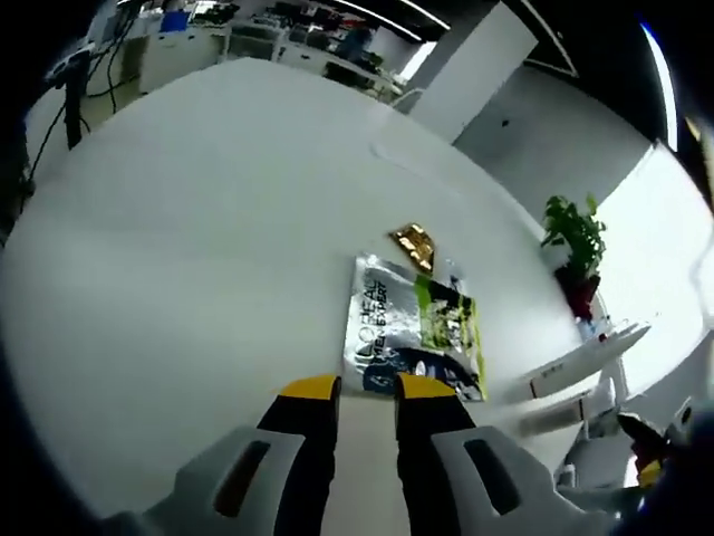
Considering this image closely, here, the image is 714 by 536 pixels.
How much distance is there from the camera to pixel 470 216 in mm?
451

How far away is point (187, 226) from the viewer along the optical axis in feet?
0.46

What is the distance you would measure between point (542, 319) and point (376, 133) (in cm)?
54.8

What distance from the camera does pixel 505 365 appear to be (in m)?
0.23

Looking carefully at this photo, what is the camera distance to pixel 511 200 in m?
1.06

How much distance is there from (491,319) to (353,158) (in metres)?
0.30

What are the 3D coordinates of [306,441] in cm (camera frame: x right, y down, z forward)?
(-1.8, 5.4, 5.8)

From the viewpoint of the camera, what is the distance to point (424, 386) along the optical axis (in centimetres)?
8.8

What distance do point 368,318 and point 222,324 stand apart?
104 mm

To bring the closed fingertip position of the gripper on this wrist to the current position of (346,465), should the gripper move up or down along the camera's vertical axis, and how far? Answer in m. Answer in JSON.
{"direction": "down", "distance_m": 0.067}

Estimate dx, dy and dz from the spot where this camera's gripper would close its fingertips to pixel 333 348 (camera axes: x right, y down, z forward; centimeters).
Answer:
(-1.7, 0.3, 2.5)

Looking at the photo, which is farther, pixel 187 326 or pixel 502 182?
pixel 502 182

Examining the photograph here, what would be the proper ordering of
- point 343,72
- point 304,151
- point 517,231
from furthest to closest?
point 343,72 → point 517,231 → point 304,151

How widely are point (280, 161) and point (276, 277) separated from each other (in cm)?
15.2

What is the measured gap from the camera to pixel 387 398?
146mm

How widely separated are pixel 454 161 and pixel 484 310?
0.66 m

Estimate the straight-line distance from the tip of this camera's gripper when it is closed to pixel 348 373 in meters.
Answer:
0.03

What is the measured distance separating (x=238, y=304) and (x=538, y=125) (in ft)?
11.12

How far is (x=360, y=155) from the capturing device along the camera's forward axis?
344 millimetres

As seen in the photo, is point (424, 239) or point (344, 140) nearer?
point (424, 239)

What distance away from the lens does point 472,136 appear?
2.80 m

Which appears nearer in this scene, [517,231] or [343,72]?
[517,231]

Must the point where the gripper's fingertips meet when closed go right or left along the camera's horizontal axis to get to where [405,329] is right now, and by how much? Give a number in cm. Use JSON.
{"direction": "right", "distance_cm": 3.8}

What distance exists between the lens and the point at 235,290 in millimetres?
137

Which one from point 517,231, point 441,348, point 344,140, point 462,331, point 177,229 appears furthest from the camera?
point 517,231

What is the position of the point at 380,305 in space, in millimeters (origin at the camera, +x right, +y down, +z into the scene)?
(15, 30, 189)

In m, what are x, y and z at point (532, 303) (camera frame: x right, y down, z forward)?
(0.360, 0.073, 0.401)
